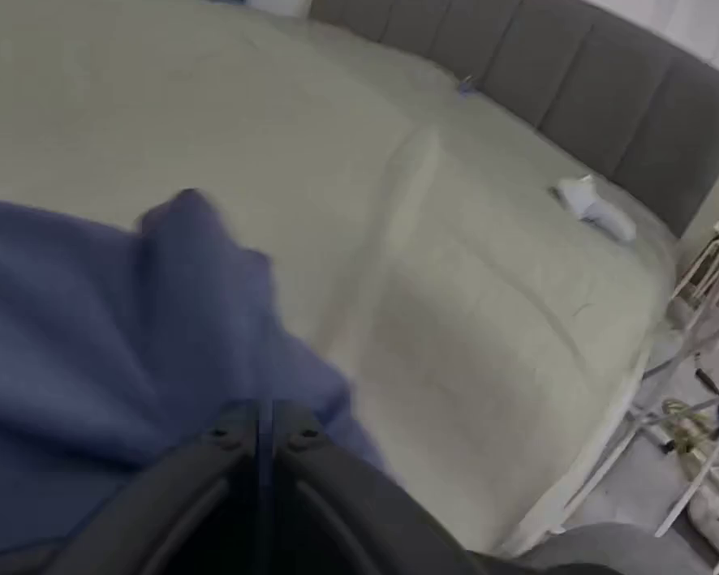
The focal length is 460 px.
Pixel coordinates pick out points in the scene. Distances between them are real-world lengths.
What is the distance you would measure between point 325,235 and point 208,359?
173mm

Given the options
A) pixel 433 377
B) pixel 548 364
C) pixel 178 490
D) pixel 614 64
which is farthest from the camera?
pixel 614 64

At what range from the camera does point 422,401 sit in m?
0.228

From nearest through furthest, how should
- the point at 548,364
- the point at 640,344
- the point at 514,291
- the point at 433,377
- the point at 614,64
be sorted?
the point at 433,377, the point at 548,364, the point at 514,291, the point at 640,344, the point at 614,64

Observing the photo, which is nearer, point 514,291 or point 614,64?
point 514,291

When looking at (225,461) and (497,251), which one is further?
(497,251)

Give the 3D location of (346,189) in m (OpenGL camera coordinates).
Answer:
(-0.010, 0.076, -0.353)

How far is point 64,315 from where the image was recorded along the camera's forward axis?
4.99 inches

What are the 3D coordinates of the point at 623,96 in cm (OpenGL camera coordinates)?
(47.8, 30.7, -68.5)

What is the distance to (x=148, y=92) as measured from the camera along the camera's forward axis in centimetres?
34.3

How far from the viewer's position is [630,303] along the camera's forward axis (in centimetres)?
45.5

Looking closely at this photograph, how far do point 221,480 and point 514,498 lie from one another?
7.15 inches

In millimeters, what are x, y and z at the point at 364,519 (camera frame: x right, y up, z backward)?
(2, -38, -70)

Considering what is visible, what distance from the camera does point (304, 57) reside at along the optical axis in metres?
0.655

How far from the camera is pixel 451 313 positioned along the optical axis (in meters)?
0.291

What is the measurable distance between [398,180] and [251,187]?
163 mm

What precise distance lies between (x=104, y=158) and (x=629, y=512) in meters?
1.242

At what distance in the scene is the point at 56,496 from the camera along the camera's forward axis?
0.112m

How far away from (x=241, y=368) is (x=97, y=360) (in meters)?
0.046

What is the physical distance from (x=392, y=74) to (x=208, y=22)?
0.344 m

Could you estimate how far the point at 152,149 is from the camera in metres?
0.276

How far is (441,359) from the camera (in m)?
0.255
